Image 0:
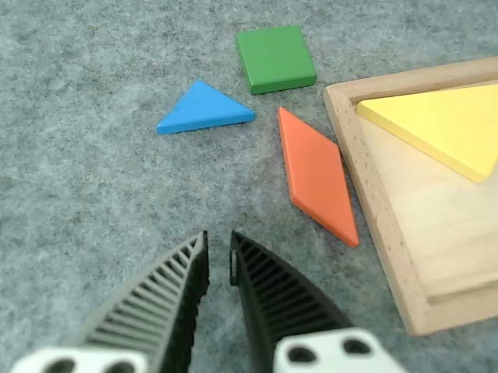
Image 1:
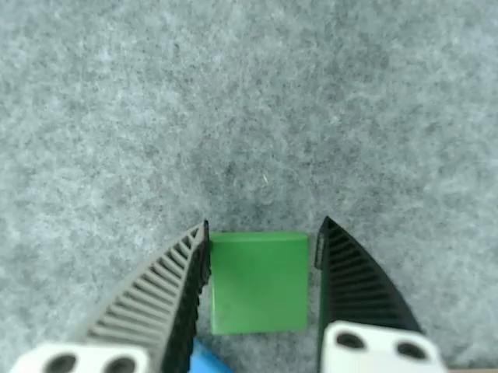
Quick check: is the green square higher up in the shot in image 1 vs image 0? No
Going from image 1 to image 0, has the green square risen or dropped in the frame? Risen
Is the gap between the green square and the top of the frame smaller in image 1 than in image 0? No
